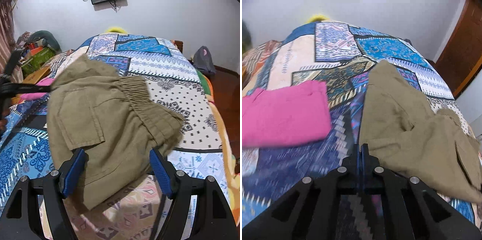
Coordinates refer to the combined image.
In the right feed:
distance from the pants at pixel [406, 125] to the folded pink cloth at pixel [280, 118] is roughly nine inches
Of the pants at pixel [406, 125] and pixel [452, 76], the more distant from the viewpoint is pixel [452, 76].
From the lens, the folded pink cloth at pixel [280, 118] is about seven inches away.
Comparing pixel [287, 114] with pixel [339, 95], the nearer to the camera is pixel [287, 114].
